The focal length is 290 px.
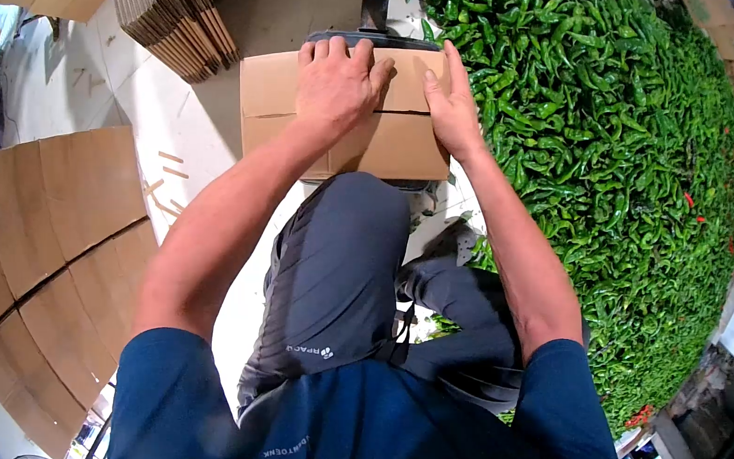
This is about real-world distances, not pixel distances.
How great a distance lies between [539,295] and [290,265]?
303 mm

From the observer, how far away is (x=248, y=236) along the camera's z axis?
0.805 ft

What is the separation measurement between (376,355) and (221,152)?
1.983 ft

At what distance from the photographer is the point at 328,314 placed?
0.330m

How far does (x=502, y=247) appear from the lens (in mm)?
327

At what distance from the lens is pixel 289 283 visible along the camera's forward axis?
1.111ft

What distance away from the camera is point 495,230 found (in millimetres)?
334

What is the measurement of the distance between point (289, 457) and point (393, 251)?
253mm

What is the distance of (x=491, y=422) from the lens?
0.698 feet

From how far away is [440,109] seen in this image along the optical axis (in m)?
0.321

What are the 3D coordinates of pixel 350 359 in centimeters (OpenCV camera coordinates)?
(-2.2, 17.1, 35.0)

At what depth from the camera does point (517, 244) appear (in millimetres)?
310

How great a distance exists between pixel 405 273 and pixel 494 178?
0.436 metres

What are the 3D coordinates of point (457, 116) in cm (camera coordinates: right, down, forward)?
(11.1, -13.8, 32.0)

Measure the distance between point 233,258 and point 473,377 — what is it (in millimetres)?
379

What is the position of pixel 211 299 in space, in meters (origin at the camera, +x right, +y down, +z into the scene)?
(-0.126, 0.058, 0.203)

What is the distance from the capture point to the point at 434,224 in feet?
2.434
